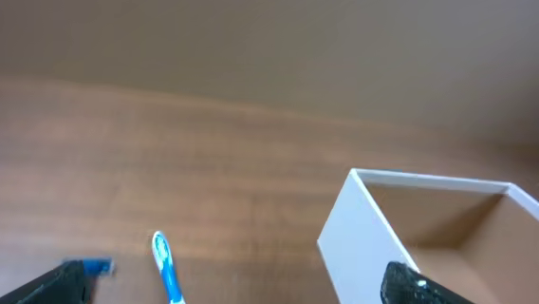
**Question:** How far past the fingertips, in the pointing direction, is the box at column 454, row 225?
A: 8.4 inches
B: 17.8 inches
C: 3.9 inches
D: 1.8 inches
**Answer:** A

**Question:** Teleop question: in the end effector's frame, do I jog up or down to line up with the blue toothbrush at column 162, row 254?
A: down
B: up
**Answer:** A

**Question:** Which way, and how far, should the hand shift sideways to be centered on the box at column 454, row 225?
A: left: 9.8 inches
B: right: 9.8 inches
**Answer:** B

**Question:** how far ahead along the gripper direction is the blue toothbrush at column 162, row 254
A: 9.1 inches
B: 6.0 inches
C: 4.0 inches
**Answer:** B

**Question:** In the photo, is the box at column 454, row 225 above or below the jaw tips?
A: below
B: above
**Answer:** B

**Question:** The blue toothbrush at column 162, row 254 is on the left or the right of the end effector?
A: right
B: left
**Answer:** B

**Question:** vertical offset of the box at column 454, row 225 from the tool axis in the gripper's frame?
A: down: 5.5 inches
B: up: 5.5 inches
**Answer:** A

